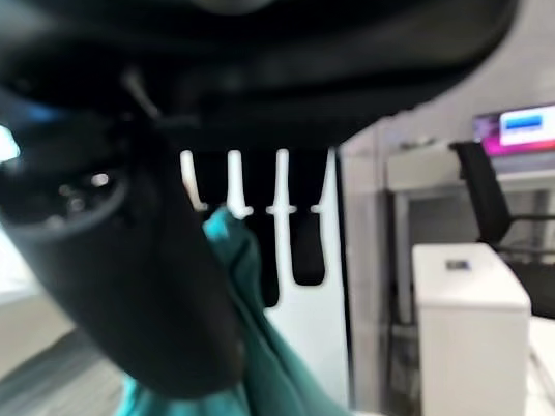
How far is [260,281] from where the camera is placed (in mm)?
124

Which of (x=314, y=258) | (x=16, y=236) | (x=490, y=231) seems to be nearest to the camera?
(x=16, y=236)

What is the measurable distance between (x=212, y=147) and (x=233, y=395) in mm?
70

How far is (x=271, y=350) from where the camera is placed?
0.103 metres

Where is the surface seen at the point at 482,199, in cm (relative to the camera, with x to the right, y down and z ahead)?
(73.6, -3.0, 119.0)

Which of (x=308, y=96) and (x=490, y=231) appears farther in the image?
(x=490, y=231)

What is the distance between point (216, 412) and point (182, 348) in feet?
0.123

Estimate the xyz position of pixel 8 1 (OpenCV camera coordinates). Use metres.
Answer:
(-0.035, -0.027, 0.039)

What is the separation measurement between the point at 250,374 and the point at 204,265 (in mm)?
53

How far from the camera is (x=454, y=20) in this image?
0.048 metres

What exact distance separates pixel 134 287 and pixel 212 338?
0.022 meters

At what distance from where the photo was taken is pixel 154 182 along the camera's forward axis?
52mm

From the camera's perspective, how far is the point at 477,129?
71.93 inches

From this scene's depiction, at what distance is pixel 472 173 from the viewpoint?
1243 mm

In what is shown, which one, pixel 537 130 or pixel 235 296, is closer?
pixel 235 296

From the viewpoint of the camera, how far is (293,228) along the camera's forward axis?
5.18 inches

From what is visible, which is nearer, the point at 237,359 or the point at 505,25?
the point at 505,25

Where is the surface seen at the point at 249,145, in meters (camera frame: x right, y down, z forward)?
(-0.007, -0.016, 0.080)

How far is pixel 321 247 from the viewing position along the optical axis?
131 mm

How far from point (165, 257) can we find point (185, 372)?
1.11 inches

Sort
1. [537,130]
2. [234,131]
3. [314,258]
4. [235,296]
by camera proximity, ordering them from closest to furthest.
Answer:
[234,131] < [235,296] < [314,258] < [537,130]

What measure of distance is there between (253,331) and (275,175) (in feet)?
0.208

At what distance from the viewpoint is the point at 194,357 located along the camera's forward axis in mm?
63
